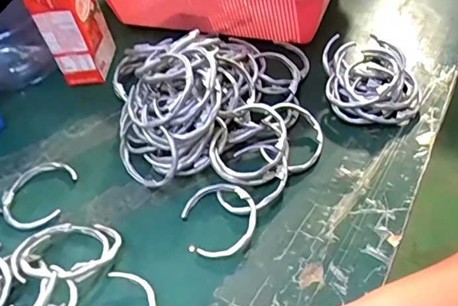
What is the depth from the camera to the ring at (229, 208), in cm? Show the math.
Opposite edges: (181, 218), (257, 218)
Real size across the view ≈ 5.8 cm
Apparent size = 257 − 181 = 76 px
Focal length ≈ 460 px
Depth = focal length × real size / apparent size = 460 × 5.8 / 76 = 35.1 cm
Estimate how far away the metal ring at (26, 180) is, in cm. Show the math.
Opposite edges: (65, 163), (12, 227)
Real size across the view ≈ 7.0 cm
Apparent size = √((65 − 12)² + (227 − 163)²) = 83 px
Depth = focal length × real size / apparent size = 460 × 7.0 / 83 = 38.8 cm
